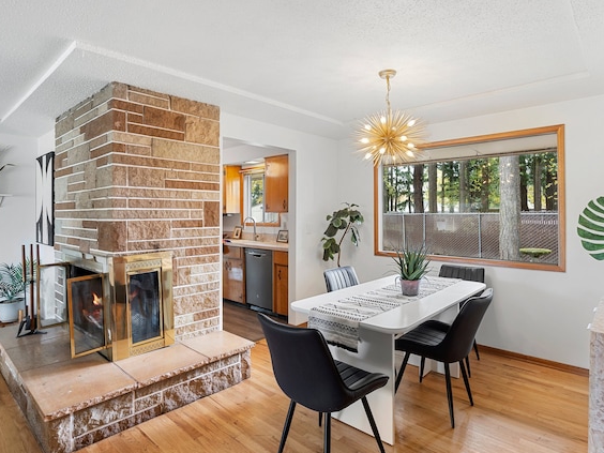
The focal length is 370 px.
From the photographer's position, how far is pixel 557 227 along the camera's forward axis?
3326 millimetres

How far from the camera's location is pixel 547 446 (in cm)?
218

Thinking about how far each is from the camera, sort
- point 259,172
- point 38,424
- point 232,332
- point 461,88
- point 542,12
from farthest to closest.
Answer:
point 259,172
point 232,332
point 461,88
point 38,424
point 542,12

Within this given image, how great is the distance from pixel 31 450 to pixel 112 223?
1420 mm

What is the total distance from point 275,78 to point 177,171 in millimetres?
1089

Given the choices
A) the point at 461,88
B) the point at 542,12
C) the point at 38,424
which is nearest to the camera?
the point at 542,12

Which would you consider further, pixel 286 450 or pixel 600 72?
pixel 600 72

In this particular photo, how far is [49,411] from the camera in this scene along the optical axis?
6.59ft

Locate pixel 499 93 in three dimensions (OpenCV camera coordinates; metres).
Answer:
(1.60, -1.08, 3.00)

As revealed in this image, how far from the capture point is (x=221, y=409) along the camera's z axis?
2.56 metres

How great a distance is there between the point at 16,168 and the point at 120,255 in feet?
9.83

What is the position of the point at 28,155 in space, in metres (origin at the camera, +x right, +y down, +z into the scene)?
(-3.42, -0.88, 4.54)

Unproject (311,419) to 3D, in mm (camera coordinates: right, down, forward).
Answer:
(59, 1269, 2448)

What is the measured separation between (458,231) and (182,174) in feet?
9.21

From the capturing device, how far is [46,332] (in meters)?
3.22

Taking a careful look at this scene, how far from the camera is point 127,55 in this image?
7.36ft

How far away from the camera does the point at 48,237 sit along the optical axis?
3913 millimetres

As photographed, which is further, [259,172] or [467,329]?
[259,172]

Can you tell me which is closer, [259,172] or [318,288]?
[318,288]

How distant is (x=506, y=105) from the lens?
10.8 ft

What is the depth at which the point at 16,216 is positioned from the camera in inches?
176

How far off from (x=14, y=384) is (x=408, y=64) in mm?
3583

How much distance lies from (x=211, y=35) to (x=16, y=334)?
9.83ft
